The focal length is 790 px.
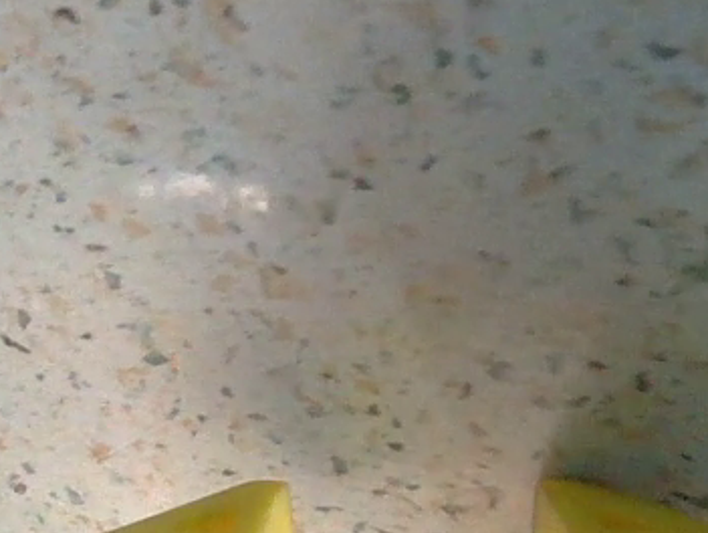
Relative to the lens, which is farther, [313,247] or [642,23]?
[313,247]

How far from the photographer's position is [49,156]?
3.40 inches

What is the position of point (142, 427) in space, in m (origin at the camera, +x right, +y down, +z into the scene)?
(-0.028, 0.021, 0.107)

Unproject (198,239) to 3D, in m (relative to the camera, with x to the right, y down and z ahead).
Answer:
(-0.017, -0.003, 0.086)

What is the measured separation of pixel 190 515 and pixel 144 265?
1.09 inches

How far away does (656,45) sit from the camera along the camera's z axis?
0.200ft

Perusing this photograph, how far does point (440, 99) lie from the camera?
69mm

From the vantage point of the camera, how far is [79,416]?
0.110 meters

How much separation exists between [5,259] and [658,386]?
76mm

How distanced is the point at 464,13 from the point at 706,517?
62 millimetres

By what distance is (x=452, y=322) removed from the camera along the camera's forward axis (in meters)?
0.082

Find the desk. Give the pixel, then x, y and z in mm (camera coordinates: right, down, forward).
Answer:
(358, 138), at (0, -12, 74)

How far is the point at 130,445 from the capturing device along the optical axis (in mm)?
110

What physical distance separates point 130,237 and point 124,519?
0.052m

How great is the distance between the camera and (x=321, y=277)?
0.084 metres

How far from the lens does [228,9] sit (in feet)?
0.232
